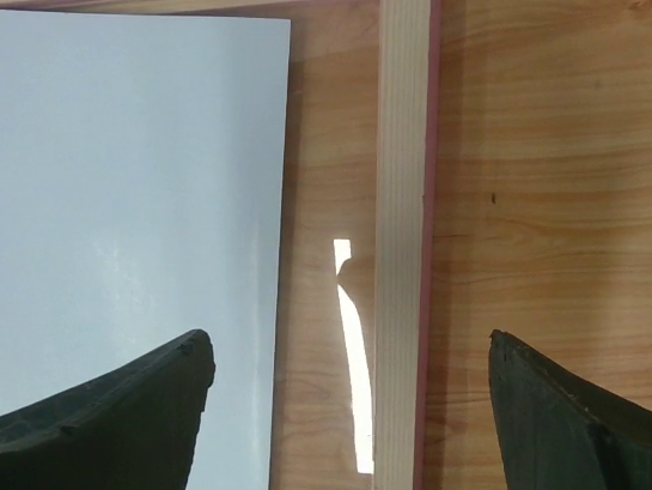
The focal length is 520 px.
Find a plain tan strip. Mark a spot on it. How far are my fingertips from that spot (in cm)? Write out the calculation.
Where the fingertips would meet: pixel (344, 344), depth ≈ 14.9 cm
Plain tan strip: pixel (400, 64), depth ≈ 18.0 cm
Ahead = object depth − fingertip depth = 18.0 − 14.9 = 3.1 cm
Right of the fingertips ≈ 1.8 cm
Down from the fingertips ≈ -9.4 cm
Distance = √(ahead² + right² + down²) = √(3.1² + 1.8² + (-9.4)²) = 10.1 cm
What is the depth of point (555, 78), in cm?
16.7
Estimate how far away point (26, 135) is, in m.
0.23
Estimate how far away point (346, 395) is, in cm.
21.2
